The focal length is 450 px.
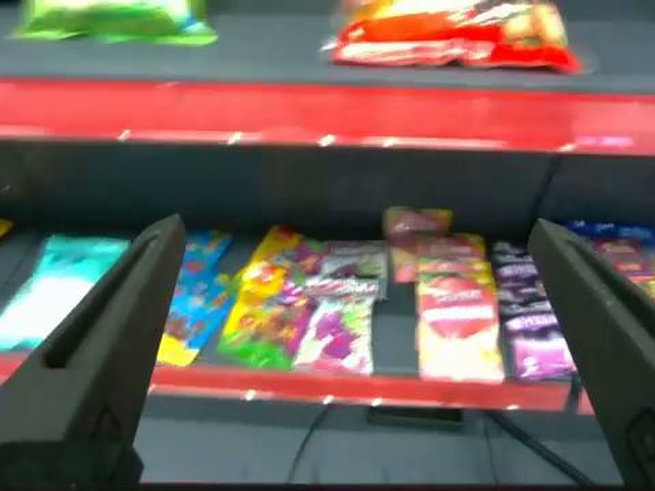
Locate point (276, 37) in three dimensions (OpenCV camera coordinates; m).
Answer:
(-0.043, -0.175, 0.382)

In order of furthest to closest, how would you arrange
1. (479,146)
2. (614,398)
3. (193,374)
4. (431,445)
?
(431,445), (193,374), (479,146), (614,398)

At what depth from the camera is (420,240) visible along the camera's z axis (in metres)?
0.769

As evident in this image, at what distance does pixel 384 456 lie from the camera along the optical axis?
89.6cm

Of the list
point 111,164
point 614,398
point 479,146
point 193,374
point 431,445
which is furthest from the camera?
point 431,445

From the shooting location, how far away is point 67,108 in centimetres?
33.7

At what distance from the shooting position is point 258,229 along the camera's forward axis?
0.798m

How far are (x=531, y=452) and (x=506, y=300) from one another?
0.434 metres

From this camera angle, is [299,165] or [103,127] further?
[299,165]

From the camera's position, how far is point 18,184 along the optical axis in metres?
0.771

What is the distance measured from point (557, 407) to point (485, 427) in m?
0.365

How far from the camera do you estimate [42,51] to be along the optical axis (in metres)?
0.367

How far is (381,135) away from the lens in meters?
0.324

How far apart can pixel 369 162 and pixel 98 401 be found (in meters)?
0.673

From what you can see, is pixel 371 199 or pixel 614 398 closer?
pixel 614 398

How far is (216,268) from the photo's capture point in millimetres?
726

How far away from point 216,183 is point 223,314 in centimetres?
22.9

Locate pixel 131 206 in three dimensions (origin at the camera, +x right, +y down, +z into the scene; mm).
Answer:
(-345, -67, 792)

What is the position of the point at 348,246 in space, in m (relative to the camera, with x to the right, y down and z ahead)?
(0.036, 0.003, 0.774)

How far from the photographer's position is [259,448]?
895 millimetres

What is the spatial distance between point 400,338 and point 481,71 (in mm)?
413

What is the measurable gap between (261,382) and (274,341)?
0.058 metres
